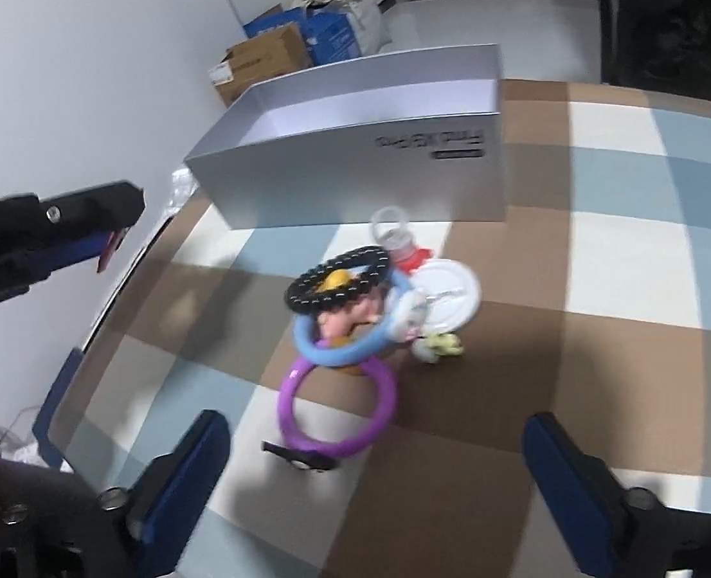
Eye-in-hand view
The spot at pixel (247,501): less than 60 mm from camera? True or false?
false
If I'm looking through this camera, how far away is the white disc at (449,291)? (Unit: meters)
0.170 m
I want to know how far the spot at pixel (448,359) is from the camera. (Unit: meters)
0.154 m
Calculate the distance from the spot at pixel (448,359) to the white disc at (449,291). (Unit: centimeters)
3.2 cm
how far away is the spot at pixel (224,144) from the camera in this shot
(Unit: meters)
0.248 m
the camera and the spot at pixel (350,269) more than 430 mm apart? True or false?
false
